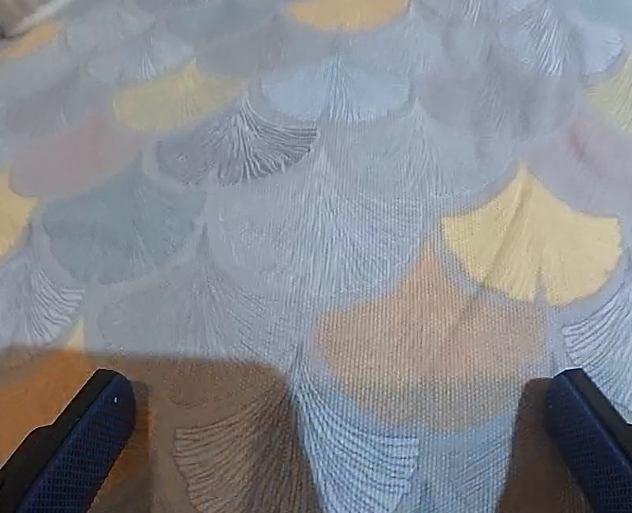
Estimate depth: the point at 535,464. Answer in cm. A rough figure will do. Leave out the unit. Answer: 10
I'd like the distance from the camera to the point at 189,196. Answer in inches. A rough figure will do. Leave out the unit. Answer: 6
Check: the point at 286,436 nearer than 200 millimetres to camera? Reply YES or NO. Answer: YES
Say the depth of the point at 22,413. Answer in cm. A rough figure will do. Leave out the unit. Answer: 11
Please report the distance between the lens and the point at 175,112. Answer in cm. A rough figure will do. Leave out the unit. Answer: 17
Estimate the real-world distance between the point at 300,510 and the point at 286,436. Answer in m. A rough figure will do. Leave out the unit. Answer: 0.02
